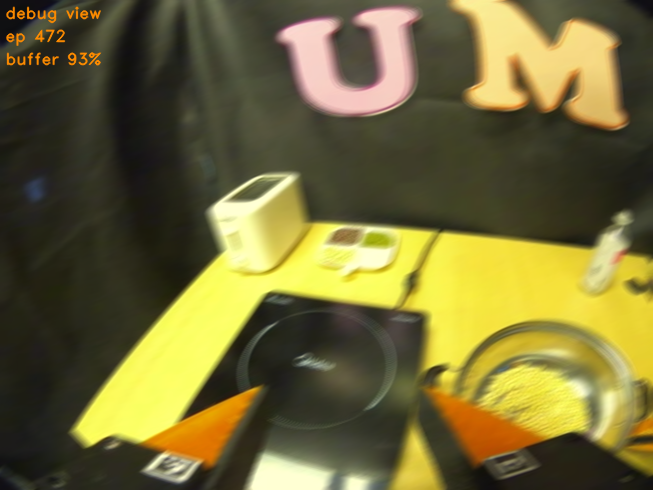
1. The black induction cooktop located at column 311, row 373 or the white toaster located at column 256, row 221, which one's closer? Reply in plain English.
The black induction cooktop.
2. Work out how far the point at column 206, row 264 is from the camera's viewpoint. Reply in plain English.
Maybe 78.1 cm.
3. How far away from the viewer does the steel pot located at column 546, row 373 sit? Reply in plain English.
The steel pot located at column 546, row 373 sits about 26.3 cm away.
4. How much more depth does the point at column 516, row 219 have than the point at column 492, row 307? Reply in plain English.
Depth difference is 12.4 cm.
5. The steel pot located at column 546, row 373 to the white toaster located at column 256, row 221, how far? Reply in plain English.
I'd say 52.2 cm.
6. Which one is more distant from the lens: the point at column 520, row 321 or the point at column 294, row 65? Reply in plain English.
Looks like the point at column 294, row 65.
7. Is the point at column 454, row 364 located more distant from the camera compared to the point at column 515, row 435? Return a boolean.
True
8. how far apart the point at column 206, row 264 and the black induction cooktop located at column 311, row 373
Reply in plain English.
About 58.0 cm, straight-line.
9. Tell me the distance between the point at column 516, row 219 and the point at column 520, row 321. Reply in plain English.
Looks like 28.3 cm.
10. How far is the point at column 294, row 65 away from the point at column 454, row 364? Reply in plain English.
Just about 67.8 cm.
